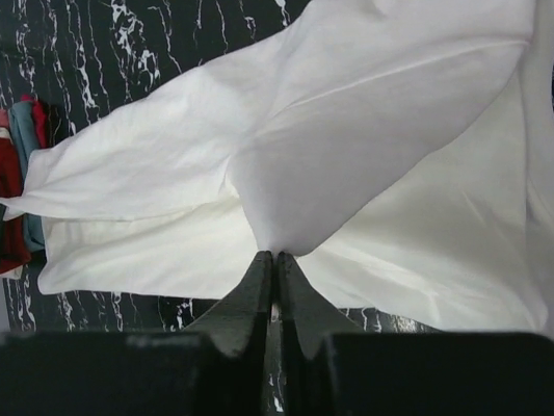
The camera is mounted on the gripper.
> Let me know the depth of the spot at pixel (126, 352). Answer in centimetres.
3.3cm
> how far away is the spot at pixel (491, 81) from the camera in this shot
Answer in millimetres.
239mm
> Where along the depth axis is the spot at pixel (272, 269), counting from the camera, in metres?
0.124m
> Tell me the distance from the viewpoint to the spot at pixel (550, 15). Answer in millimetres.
229mm
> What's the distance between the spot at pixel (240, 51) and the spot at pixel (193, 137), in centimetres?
9.5cm
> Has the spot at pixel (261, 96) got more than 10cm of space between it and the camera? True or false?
True
